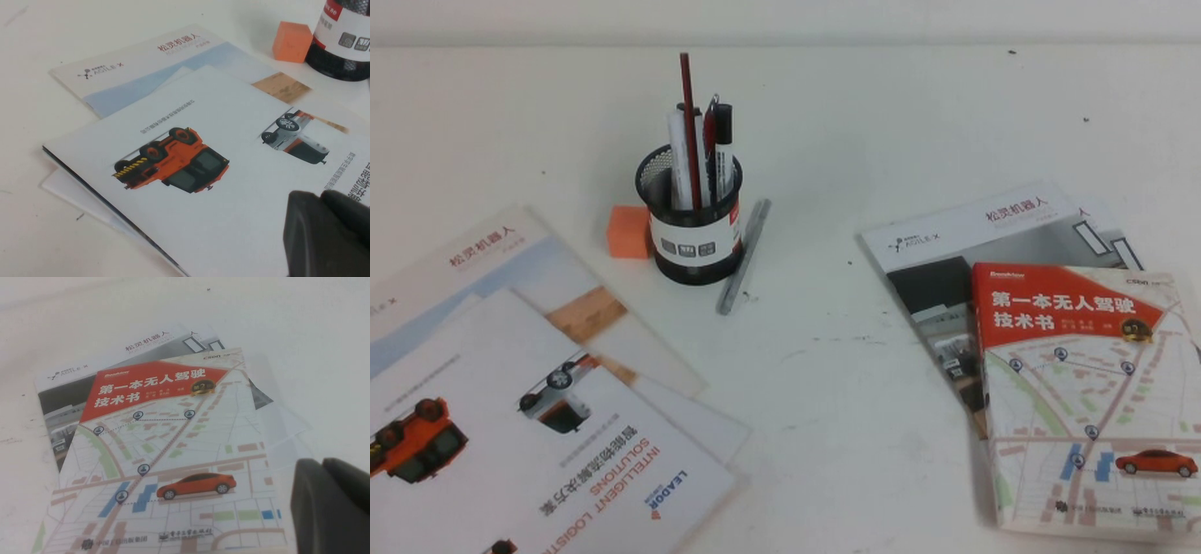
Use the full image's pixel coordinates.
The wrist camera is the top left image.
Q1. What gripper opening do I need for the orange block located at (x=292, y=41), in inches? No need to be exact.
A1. Something like 2 in.

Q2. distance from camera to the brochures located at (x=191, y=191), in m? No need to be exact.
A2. The camera is 0.27 m from the brochures located at (x=191, y=191).

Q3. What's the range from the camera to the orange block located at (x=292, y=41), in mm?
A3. 428 mm or so.

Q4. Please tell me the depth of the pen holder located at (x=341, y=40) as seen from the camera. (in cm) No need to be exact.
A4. Maybe 39 cm.

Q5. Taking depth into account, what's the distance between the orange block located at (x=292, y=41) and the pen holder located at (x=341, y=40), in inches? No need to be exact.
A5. They're about 2 in apart.

